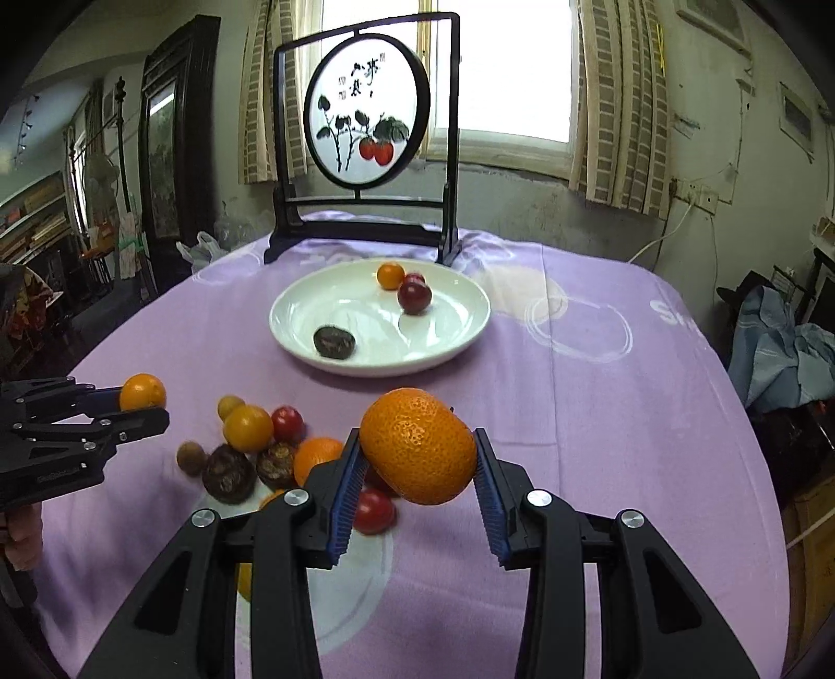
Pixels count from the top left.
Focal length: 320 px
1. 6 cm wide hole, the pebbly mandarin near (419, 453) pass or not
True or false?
true
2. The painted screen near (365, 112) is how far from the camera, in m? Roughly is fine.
approximately 0.41 m
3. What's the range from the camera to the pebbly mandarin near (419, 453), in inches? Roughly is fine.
approximately 4 in
